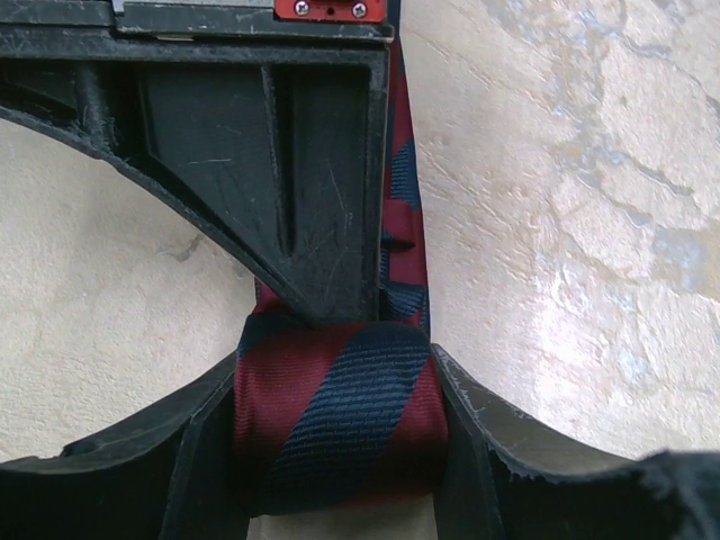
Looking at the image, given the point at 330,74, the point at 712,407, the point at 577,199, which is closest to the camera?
the point at 330,74

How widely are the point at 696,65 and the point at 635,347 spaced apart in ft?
0.408

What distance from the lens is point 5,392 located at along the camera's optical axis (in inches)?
5.91

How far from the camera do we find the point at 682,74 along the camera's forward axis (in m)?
0.192

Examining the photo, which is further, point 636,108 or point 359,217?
point 636,108

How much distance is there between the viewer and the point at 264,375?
0.348 feet

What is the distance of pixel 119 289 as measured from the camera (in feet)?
0.528

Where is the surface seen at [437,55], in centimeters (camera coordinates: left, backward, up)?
(-3.1, -19.4, 8.6)

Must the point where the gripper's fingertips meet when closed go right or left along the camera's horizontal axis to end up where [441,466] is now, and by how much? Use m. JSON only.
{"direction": "right", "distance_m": 0.022}

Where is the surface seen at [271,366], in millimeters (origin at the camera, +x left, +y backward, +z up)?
(19, -108, -21)

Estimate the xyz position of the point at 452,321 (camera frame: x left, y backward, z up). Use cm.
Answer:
(-3.0, -15.8, -1.7)

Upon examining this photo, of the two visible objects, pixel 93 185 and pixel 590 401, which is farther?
pixel 93 185

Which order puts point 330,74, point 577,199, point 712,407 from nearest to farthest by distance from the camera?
1. point 330,74
2. point 712,407
3. point 577,199

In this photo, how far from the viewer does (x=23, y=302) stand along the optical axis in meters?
0.159

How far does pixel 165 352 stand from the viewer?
154 mm

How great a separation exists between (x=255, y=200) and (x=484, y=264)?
85mm

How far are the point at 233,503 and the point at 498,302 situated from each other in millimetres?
101

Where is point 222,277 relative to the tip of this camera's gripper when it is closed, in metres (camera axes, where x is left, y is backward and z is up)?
(0.041, -0.014, 0.023)

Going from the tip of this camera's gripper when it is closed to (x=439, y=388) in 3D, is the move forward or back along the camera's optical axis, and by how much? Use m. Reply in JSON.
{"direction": "back", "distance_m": 0.042}

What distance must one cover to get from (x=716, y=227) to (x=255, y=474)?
0.174m

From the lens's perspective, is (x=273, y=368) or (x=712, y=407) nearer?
(x=273, y=368)

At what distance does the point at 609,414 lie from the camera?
5.86 inches

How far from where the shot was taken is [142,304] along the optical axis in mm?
159

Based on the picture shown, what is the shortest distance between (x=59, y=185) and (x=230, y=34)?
12.1cm

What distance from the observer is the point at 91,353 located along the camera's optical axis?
154mm

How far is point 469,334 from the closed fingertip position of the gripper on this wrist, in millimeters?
41

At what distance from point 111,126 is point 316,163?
4.4cm
